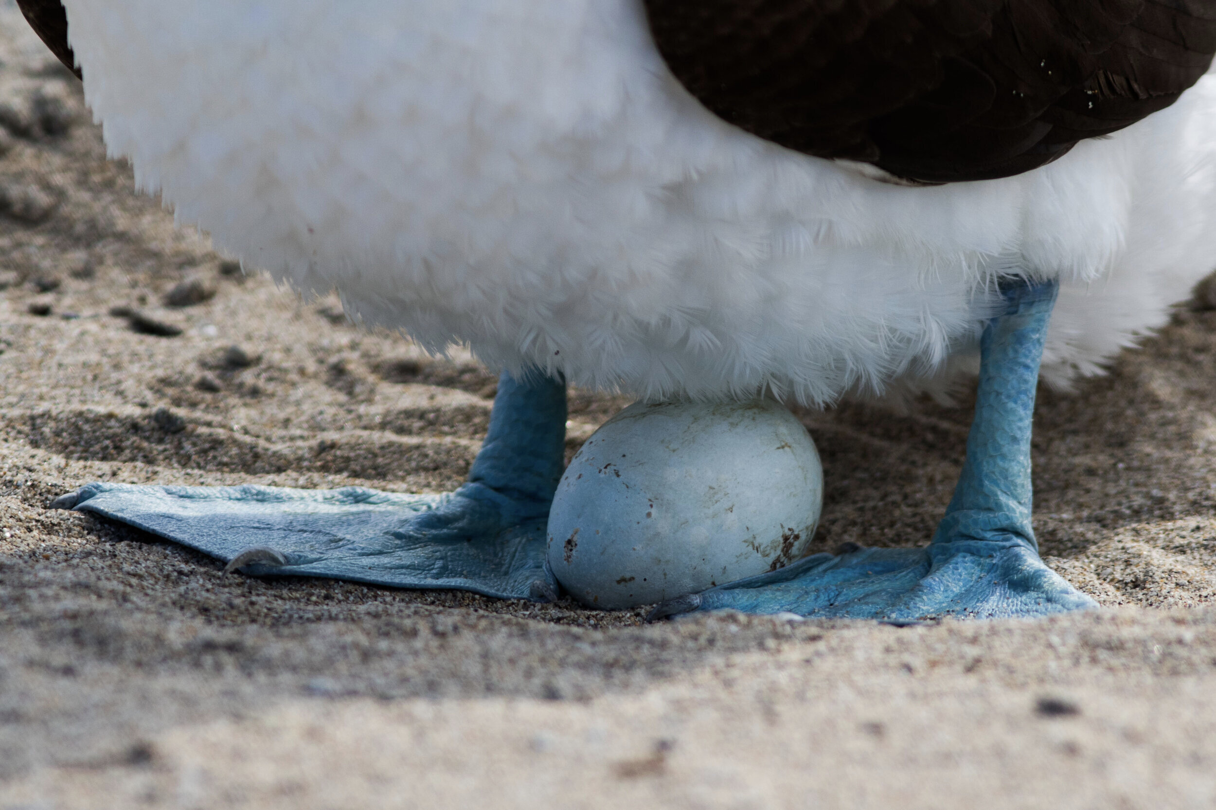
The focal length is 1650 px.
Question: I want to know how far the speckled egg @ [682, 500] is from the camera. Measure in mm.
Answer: 344 mm

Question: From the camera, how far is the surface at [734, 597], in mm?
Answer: 341 mm

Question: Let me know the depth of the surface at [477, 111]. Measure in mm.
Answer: 292 mm

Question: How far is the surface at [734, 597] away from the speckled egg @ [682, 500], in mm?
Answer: 23 mm

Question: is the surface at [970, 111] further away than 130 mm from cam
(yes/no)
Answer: Yes

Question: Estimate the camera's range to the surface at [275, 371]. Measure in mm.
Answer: 491 mm

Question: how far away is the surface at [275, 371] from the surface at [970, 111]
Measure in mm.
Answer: 251 mm

